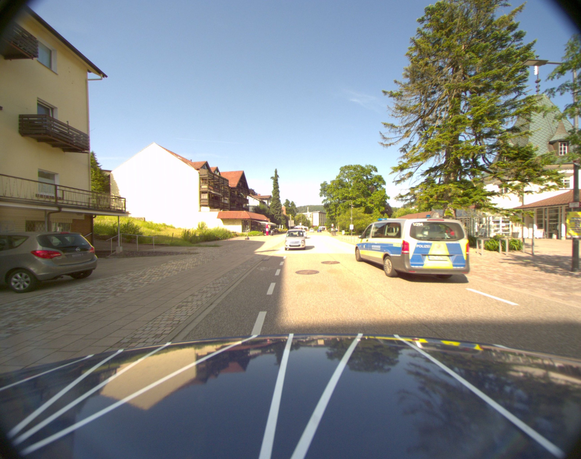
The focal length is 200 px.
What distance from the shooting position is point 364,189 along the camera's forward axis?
185 ft

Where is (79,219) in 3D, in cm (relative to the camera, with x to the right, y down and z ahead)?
(-1267, -73, 1217)

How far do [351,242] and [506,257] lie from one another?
15.3m

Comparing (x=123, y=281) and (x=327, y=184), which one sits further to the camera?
(x=327, y=184)

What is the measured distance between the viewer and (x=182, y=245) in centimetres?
1792

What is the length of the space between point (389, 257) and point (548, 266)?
313 inches

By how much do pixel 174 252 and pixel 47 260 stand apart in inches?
360

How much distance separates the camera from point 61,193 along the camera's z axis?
1171 cm

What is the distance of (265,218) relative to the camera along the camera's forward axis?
48.2 meters

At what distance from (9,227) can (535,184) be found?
26.7 m

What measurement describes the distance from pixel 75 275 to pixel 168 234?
73.8 feet

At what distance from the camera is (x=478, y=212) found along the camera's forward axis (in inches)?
454

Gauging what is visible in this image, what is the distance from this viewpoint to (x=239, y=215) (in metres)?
39.3

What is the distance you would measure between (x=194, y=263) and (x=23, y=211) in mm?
6627

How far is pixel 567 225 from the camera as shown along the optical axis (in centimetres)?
680

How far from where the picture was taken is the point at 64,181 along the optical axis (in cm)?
1190

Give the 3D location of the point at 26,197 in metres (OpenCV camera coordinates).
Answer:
(-13.17, -1.71, 10.12)

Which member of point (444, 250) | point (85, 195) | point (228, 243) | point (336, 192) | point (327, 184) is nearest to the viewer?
point (444, 250)

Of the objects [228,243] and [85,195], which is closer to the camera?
[85,195]

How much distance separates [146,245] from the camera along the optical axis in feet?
57.6

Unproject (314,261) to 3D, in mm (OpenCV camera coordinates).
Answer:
(1193, 1549, 10554)

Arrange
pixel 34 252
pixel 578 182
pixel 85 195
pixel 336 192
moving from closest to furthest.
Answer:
pixel 34 252 < pixel 578 182 < pixel 85 195 < pixel 336 192

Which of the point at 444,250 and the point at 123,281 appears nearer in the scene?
the point at 444,250
